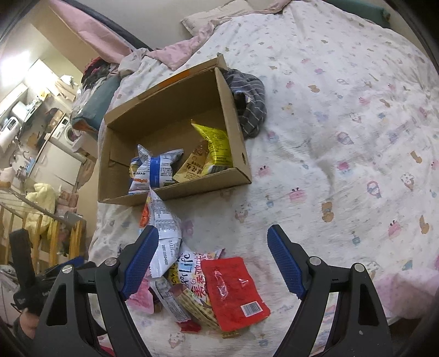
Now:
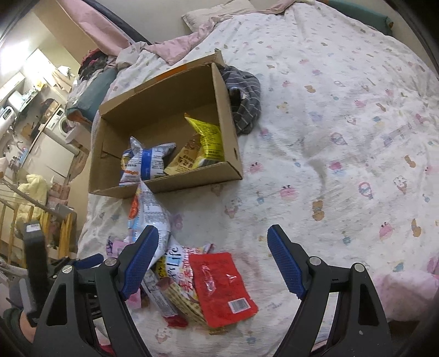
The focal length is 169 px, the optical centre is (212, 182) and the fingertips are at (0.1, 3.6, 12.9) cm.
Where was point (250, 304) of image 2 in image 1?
[262, 307]
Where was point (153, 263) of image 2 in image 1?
[165, 269]
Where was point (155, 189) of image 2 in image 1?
[165, 196]
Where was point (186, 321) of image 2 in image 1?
[200, 325]
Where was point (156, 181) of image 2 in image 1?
[165, 189]
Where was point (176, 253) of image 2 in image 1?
[188, 260]
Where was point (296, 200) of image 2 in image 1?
[305, 203]
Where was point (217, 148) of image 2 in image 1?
[226, 154]
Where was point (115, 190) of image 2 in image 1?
[125, 198]
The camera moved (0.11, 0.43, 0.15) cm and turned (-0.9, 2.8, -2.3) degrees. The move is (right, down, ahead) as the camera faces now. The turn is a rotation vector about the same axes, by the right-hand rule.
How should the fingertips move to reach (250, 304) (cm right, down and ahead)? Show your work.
Match in image 1: (262, 307)
Lens distortion: too large to triangulate
Depth ≈ 15.5 cm
Right of the camera ≈ 4.4 cm
Down from the camera ≈ 14.0 cm
From the fingertips = (right, down, depth) − fingertips = (4.4, 14.0, 15.5) − (0.1, 3.6, 12.9) = (4.3, 10.4, 2.6) cm
Would closing now pinch that exact spot? no
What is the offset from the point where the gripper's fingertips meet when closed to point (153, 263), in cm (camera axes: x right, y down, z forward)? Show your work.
Match in image 1: (165, 269)
Lens distortion: too large to triangulate
Depth ≈ 17.2 cm
Right of the camera ≈ -6.9 cm
Down from the camera ≈ 9.4 cm
From the fingertips = (right, down, depth) − fingertips = (-6.9, 9.4, 17.2) − (0.1, 3.6, 12.9) = (-7.0, 5.8, 4.3) cm
Would closing now pinch that exact spot? no
